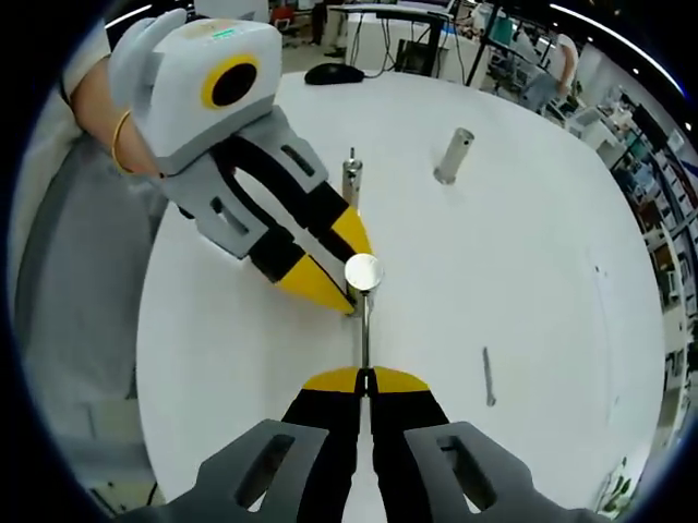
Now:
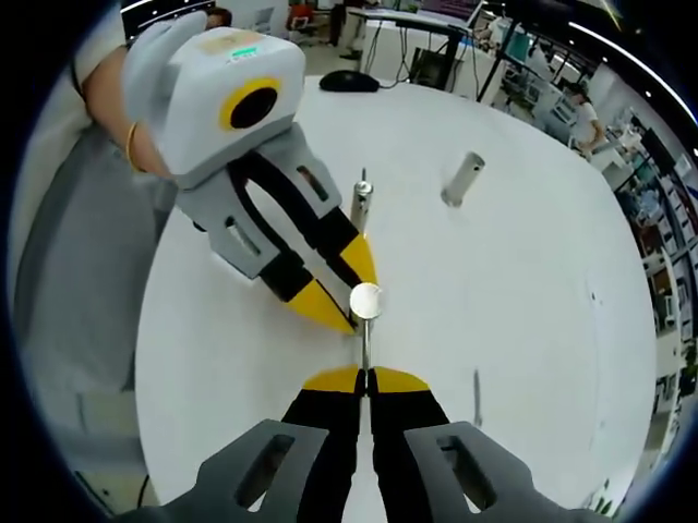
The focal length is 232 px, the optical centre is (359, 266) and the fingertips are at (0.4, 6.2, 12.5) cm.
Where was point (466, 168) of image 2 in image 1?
[456, 144]
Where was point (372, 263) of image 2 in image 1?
[366, 236]
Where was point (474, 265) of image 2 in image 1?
[473, 240]
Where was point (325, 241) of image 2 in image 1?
[315, 217]
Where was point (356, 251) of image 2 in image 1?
[348, 223]
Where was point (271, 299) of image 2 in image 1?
[267, 288]
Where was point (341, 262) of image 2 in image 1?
[334, 235]
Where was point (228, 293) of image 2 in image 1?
[224, 286]
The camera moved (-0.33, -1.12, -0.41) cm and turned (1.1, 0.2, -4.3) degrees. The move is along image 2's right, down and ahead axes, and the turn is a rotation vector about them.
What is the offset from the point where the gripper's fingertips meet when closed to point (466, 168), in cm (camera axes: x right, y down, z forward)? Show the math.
In image 1: (456, 144)
Lens distortion: too large to triangulate
Depth ≈ 19.3 cm
Right of the camera ≈ 10.3 cm
Down from the camera ≈ -9.5 cm
Offset = (right, down, depth) - fingertips = (10.3, -9.5, 19.3) - (0.4, 6.2, 12.5) = (9.9, -15.7, 6.8) cm
Between the fingers? no
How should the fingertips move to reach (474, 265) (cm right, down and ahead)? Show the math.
In image 1: (473, 240)
Lens distortion: too large to triangulate
Depth ≈ 21.0 cm
Right of the camera ≈ 11.4 cm
Down from the camera ≈ -0.1 cm
Offset = (right, down, depth) - fingertips = (11.4, -0.1, 21.0) - (0.4, 6.2, 12.5) = (11.0, -6.3, 8.5) cm
Between the fingers? no
